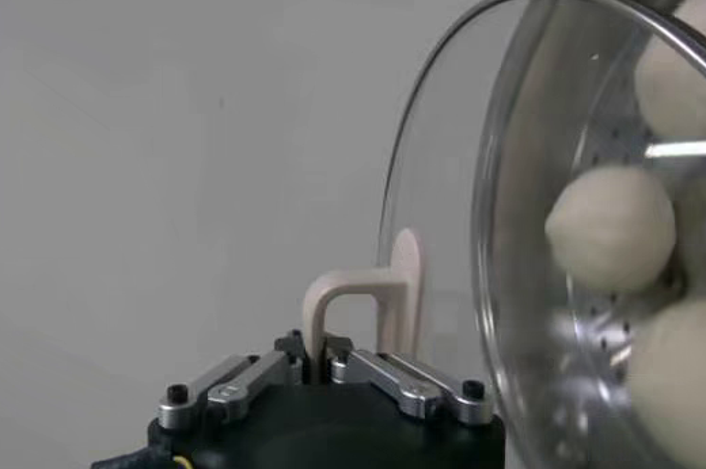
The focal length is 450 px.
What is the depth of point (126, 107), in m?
0.524
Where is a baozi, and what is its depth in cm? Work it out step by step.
Location: (610, 227)
Edges: (584, 286), (642, 170)
Span in pixels = sqrt((642 - 584)^2 + (286 - 170)^2) = 130 px
Physical span ≈ 7.8 cm
Depth = focal length * physical span / span in pixels = 450 * 7.8 / 130 = 27.0 cm
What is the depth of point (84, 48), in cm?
52.1
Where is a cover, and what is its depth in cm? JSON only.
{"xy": [447, 201], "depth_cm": 51.4}
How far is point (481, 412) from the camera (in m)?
0.150
